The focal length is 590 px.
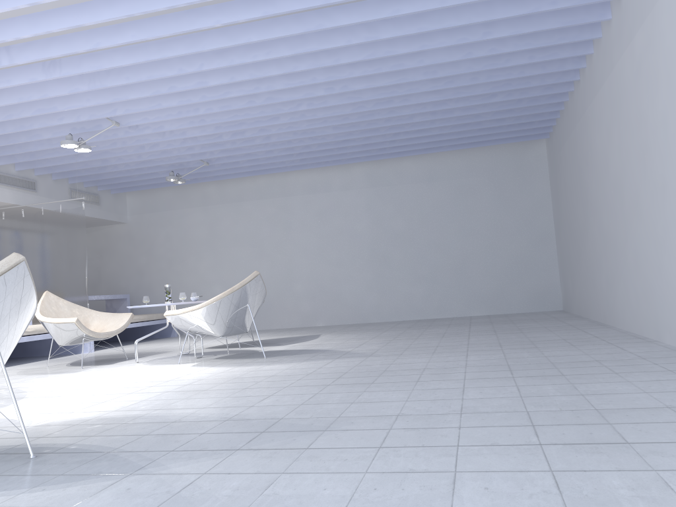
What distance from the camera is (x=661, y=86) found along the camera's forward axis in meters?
3.56

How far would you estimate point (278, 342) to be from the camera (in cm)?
668

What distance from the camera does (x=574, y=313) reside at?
7552 mm

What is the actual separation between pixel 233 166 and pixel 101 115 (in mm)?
2811

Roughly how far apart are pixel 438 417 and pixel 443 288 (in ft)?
22.2

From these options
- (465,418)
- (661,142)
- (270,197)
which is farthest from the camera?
(270,197)

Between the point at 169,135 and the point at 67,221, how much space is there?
1.91 m

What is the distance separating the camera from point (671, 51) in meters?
3.36

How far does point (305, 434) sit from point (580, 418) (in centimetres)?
99

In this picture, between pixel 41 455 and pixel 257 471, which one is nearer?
pixel 257 471

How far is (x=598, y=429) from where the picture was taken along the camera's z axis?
193 centimetres

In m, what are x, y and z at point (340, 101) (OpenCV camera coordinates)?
(0.02, -1.58, 6.07)

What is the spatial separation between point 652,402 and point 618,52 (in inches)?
124

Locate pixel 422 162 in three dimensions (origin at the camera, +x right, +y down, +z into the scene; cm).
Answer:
(131, -142, 910)

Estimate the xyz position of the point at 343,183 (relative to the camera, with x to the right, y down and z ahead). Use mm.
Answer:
(90, -1126, 9377)

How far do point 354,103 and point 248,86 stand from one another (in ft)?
4.36

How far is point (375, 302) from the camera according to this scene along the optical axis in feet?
30.1

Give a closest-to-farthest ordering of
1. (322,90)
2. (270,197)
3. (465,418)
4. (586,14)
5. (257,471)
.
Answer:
1. (257,471)
2. (465,418)
3. (586,14)
4. (322,90)
5. (270,197)

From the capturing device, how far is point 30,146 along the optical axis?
6911 millimetres

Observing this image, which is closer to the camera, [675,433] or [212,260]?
[675,433]

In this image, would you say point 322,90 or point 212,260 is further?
point 212,260

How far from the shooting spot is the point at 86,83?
5.15 meters

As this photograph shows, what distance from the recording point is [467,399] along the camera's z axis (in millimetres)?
2580
